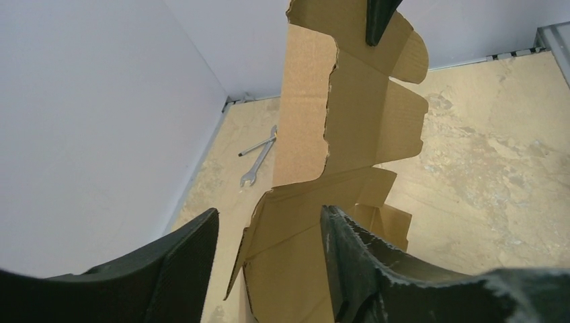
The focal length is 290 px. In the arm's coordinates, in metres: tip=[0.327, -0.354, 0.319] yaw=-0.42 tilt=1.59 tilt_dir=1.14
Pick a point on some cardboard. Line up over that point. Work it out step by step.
Cardboard: at (351, 114)
Going straight down, the gripper lands: below the image
Error right in the image: about 0.045 m
Error up in the image: about 0.102 m
Image right, in the arm's axes = (cos(yaw), sin(yaw)) = (cos(-0.42), sin(-0.42)) = (0.913, -0.408)
Image up, in the arm's axes = (-sin(yaw), cos(yaw)) = (0.408, 0.913)
Move = error right * image right + error up * image up = 0.045 * (0.913, -0.408) + 0.102 * (0.408, 0.913) = (0.083, 0.075) m
Target = tip + move = (0.327, -0.354) + (0.083, 0.075) = (0.410, -0.279) m
Distance to move = sqrt(0.083^2 + 0.075^2) = 0.112 m
Already lined up (within 0.02 m)? 0.112 >= 0.02, so no
